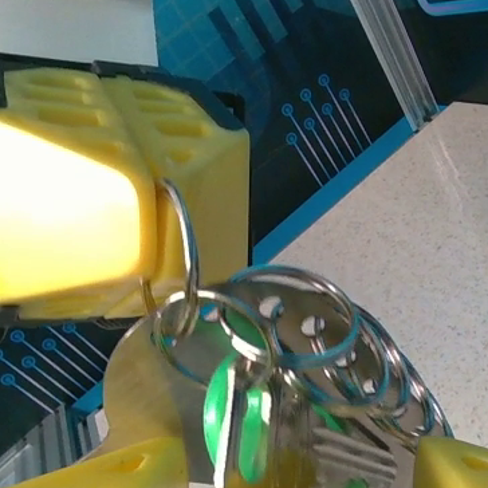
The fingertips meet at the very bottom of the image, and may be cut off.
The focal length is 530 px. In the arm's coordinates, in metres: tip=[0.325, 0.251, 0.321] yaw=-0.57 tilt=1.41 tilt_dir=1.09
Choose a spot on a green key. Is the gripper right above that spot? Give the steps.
Green key: pixel (243, 432)
Going straight down, the gripper lands at: (299, 464)
Error right in the picture ≈ -0.001 m
Error up in the picture ≈ -0.003 m
Picture right, in the arm's axes = (cos(yaw), sin(yaw)) = (cos(-0.57), sin(-0.57)) = (0.842, -0.540)
Picture up, in the arm's axes = (-sin(yaw), cos(yaw)) = (0.540, 0.842)
Move = error right × picture right + error up × picture up = -0.001 × (0.842, -0.540) + (-0.003) × (0.540, 0.842) = (-0.002, -0.002) m
Target = tip + move = (0.325, 0.251) + (-0.002, -0.002) = (0.323, 0.249) m
Length of the move = √((-0.002)² + (-0.002)²) = 0.003 m
Lined up (within 0.02 m)? 0.003 < 0.02, so yes
